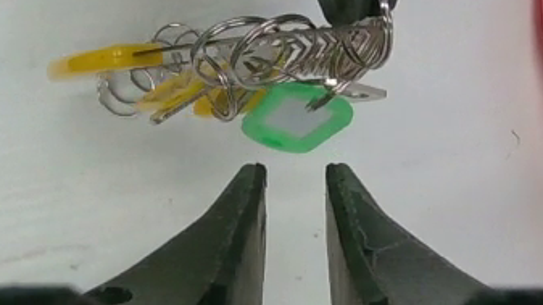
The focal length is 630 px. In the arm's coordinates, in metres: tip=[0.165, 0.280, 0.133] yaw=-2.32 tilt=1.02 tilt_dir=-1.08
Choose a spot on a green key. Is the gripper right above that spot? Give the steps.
Green key: at (281, 125)
Where the gripper would land: (155, 157)
Gap right in the image ≈ 0.002 m
Gap up in the image ≈ 0.011 m
Image right, in the arm's axes = (cos(yaw), sin(yaw)) = (cos(-2.32), sin(-2.32)) = (-0.681, -0.732)
Image up, in the arm's axes = (-sin(yaw), cos(yaw)) = (0.732, -0.681)
Move = gap right × image right + gap up × image up = 0.002 × (-0.681, -0.732) + 0.011 × (0.732, -0.681) = (0.007, -0.009) m
Goal = tip + move = (0.165, 0.280) + (0.007, -0.009) = (0.172, 0.271) m
Length of the move = √(0.007² + (-0.009)²) = 0.011 m
Lined up (within 0.02 m)? 0.011 < 0.02, so yes
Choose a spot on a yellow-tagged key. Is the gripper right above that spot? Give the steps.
Yellow-tagged key: at (66, 68)
Where the gripper would land: (155, 157)
Gap right in the image ≈ -0.036 m
Gap up in the image ≈ 0.034 m
Image right, in the arm's axes = (cos(yaw), sin(yaw)) = (cos(-2.32), sin(-2.32)) = (-0.681, -0.732)
Image up, in the arm's axes = (-sin(yaw), cos(yaw)) = (0.732, -0.681)
Move = gap right × image right + gap up × image up = -0.036 × (-0.681, -0.732) + 0.034 × (0.732, -0.681) = (0.049, 0.003) m
Goal = tip + move = (0.165, 0.280) + (0.049, 0.003) = (0.214, 0.283) m
Length of the move = √(0.049² + 0.003²) = 0.049 m
Lined up (within 0.02 m)? 0.049 ≥ 0.02, so no
